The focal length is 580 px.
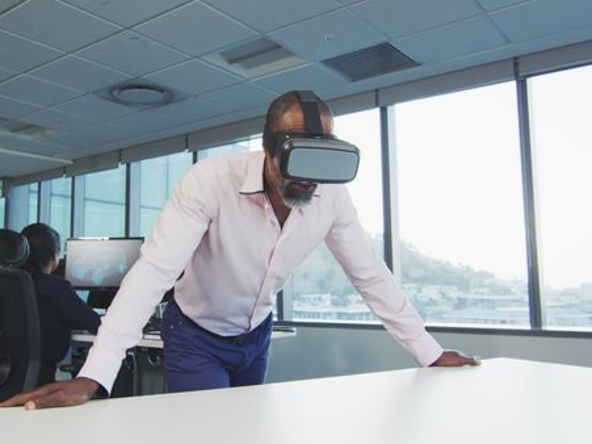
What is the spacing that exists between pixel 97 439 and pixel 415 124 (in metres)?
4.32

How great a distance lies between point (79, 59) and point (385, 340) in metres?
2.98

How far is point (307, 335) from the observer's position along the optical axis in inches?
191

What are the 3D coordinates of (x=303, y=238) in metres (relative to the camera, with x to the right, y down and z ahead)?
(0.02, 0.04, 1.52)

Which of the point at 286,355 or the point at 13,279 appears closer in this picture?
the point at 13,279

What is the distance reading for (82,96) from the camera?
470 centimetres

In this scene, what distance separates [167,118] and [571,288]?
11.9 feet

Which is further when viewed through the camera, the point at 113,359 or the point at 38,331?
the point at 38,331

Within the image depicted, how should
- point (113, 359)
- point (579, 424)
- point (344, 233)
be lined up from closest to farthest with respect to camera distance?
point (579, 424) < point (113, 359) < point (344, 233)

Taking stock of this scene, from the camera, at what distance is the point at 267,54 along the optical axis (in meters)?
4.07

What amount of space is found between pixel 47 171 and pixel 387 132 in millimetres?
4864

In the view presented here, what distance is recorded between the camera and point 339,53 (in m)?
3.93

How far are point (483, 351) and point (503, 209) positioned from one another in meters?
1.01

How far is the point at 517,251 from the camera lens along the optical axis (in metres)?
4.18

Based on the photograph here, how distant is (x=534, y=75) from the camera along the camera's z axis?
4127 mm

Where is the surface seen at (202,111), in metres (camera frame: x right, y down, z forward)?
(-0.83, -0.99, 5.18)

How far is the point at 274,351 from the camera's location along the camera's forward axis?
456 cm

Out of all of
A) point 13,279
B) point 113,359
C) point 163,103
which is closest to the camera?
point 113,359

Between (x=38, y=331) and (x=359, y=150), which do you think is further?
(x=38, y=331)

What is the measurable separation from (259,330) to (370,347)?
9.78ft

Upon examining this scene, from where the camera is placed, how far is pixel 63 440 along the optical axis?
71 cm

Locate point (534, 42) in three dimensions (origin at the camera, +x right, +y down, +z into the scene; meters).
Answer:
(1.53, -1.15, 3.88)

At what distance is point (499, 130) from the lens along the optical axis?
4.33 meters
